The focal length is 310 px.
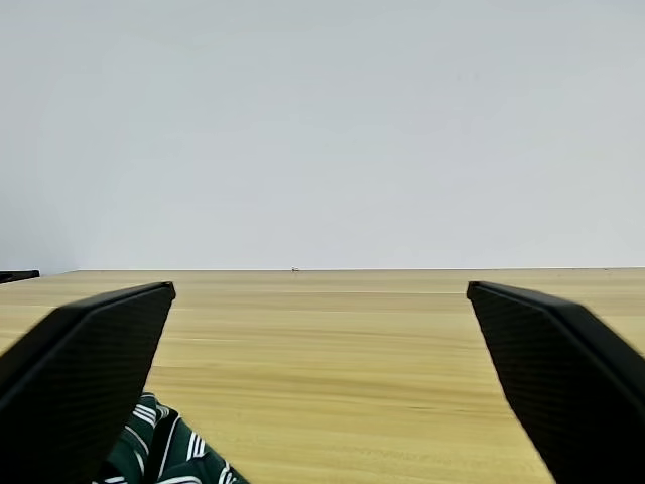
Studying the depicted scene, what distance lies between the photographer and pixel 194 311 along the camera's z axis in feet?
1.598

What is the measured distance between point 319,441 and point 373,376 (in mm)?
91

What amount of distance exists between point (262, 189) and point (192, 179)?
0.581ft

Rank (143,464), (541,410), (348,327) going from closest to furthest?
(541,410), (143,464), (348,327)

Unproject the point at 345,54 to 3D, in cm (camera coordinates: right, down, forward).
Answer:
(4.7, -43.2, 64.2)

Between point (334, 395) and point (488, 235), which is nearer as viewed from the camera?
point (334, 395)

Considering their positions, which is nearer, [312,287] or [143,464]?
[143,464]

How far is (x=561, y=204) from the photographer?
0.628 m

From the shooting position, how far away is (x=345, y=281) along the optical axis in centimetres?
64.6

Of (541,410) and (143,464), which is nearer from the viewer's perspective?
(541,410)

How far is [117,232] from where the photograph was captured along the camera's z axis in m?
0.811

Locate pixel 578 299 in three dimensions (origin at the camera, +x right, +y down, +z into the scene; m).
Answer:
(0.378, 0.057, 0.451)

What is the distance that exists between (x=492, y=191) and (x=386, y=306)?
0.385m

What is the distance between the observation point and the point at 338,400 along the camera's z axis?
0.810ft

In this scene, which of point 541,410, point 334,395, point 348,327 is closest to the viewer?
point 541,410

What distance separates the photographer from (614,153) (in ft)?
1.928

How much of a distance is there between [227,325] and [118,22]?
77.5cm

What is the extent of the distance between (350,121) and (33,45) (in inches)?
32.15

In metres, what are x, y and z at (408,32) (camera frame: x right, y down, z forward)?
(0.173, -0.460, 0.615)

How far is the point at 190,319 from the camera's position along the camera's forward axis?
45.0cm

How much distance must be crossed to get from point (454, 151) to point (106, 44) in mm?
835

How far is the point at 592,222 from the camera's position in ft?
2.042

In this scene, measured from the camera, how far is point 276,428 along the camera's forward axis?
21.8 centimetres
